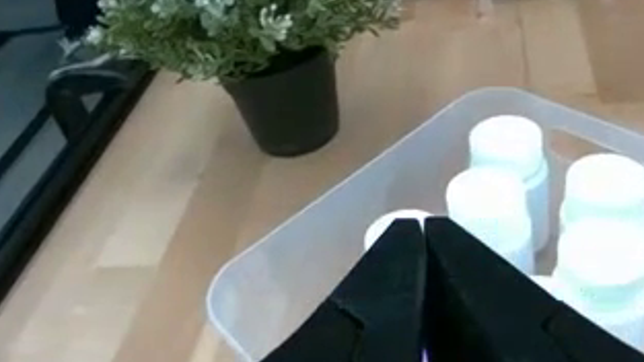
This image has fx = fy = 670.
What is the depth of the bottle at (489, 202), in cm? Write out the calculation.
True size ≈ 4.3 cm
Edge pixels: (456, 177), (532, 234)
Size in pixels = √((532 - 456)² + (234 - 177)²) = 95 px
Distance from the camera = focal length × true size / size in pixels = 670 × 4.3 / 95 = 30.3 cm
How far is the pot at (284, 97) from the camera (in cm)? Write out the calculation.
True size ≈ 6.7 cm
Edge pixels: (249, 127), (335, 82)
Size in pixels = √((335 - 249)² + (127 - 82)²) = 97 px
Distance from the camera = focal length × true size / size in pixels = 670 × 6.7 / 97 = 46.3 cm
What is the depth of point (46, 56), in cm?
267.5
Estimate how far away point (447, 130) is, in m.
0.358
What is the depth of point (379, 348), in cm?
6.4
